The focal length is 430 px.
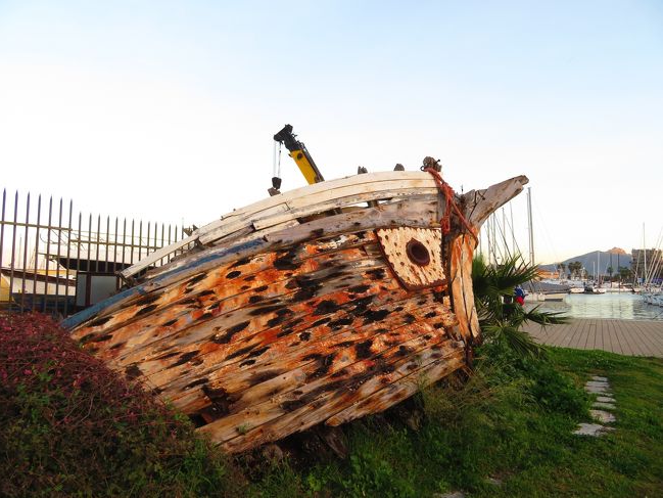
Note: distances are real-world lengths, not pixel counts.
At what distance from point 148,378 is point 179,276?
63cm

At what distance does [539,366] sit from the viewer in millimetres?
5550

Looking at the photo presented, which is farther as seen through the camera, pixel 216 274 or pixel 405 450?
pixel 405 450

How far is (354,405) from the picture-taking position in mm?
3174

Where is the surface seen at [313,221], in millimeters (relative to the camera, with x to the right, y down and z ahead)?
(-144, -217, 3414)

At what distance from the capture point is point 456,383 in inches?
170

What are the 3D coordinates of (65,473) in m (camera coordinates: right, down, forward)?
(-1.23, 1.04, 2.01)

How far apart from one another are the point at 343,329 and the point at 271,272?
70 centimetres

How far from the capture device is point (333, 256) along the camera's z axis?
338 centimetres

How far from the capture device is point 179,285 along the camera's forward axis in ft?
9.11

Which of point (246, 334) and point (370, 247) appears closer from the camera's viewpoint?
point (246, 334)

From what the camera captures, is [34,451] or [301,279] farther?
[301,279]

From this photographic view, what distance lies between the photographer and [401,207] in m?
4.06

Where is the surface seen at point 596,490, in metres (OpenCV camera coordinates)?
(1.95, 1.78, 3.22)

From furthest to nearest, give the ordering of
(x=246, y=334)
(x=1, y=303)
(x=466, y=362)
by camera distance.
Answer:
(x=1, y=303), (x=466, y=362), (x=246, y=334)

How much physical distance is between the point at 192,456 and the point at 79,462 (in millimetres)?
561

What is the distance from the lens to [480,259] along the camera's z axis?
250 inches

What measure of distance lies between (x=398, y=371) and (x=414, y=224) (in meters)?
1.42

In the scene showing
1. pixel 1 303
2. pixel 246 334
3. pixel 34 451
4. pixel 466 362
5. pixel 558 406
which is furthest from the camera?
pixel 1 303

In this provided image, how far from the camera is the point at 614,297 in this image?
70.8 m

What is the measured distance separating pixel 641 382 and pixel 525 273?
100 inches

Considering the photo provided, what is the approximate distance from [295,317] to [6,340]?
1.67 metres

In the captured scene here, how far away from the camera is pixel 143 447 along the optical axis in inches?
86.9
